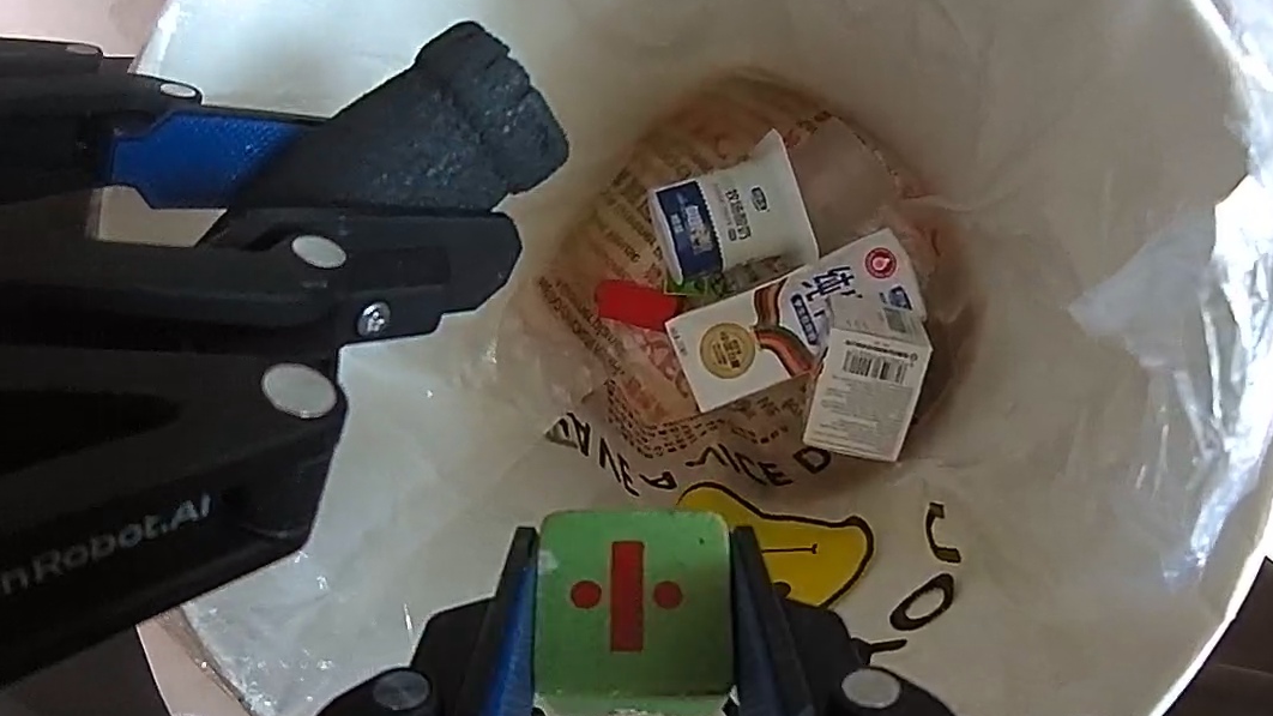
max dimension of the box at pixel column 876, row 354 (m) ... 0.066
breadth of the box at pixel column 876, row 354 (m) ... 0.043
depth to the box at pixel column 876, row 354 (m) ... 0.291
